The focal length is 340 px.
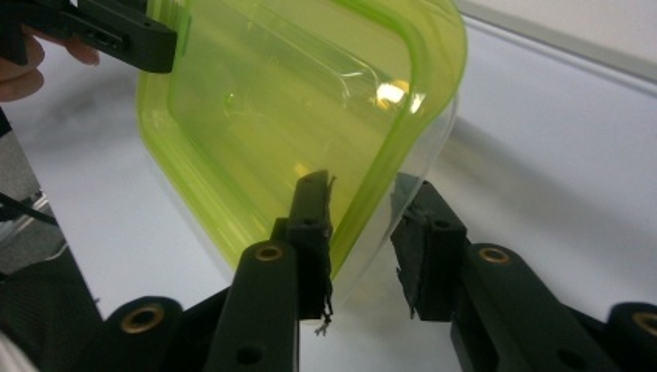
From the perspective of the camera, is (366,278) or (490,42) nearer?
(366,278)

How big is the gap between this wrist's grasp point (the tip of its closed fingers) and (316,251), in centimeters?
4.0

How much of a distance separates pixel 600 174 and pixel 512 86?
5.9 centimetres

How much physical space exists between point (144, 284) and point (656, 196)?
0.236 metres

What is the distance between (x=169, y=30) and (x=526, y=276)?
16.7 centimetres

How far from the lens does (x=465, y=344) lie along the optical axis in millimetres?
68

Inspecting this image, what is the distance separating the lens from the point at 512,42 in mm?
182

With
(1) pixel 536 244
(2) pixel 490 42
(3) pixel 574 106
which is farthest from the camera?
(2) pixel 490 42

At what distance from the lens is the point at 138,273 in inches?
7.08

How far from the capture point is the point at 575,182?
0.470 ft

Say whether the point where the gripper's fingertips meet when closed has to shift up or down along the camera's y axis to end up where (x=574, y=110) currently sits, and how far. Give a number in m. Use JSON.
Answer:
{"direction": "up", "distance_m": 0.042}

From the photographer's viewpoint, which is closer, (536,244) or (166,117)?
(536,244)

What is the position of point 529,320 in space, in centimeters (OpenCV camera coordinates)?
(3.1, 2.1, 5.2)

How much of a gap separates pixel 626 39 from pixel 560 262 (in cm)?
10.6

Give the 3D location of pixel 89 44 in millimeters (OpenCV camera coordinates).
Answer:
(-110, -65, 154)

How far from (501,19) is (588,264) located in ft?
0.424

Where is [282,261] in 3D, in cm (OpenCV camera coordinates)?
(-0.9, 1.5, 6.8)

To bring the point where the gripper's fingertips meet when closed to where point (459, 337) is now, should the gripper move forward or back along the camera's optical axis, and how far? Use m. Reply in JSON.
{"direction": "back", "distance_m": 0.040}

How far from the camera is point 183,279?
17.2cm

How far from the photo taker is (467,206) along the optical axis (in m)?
0.151

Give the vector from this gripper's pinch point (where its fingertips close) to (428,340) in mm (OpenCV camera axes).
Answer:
(31, 54, 20)

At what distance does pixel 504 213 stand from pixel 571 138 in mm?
48

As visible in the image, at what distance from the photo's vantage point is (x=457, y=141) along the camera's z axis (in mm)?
166

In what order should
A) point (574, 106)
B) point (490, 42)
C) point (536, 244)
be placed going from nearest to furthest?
1. point (536, 244)
2. point (574, 106)
3. point (490, 42)

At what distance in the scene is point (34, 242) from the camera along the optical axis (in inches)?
37.73

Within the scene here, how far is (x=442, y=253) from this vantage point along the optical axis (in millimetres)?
73

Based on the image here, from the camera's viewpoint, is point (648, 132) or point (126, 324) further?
point (648, 132)
